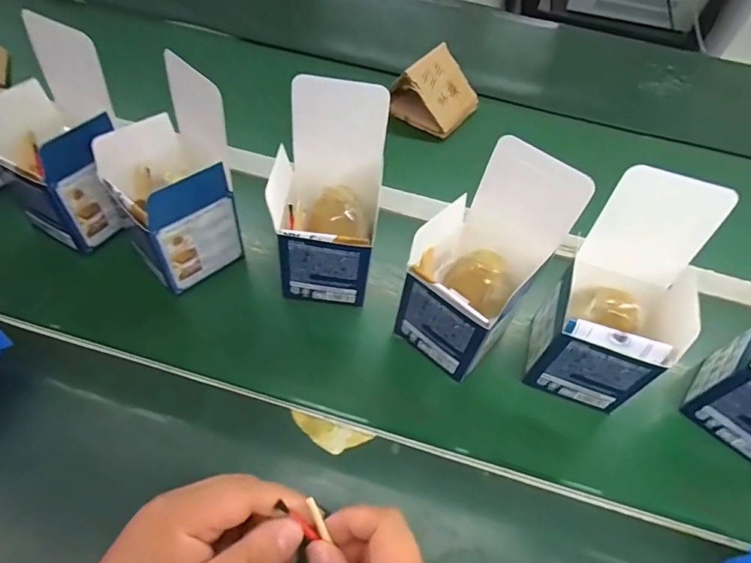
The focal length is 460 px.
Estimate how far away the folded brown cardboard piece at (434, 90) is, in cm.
63.6
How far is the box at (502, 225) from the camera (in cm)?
37.8
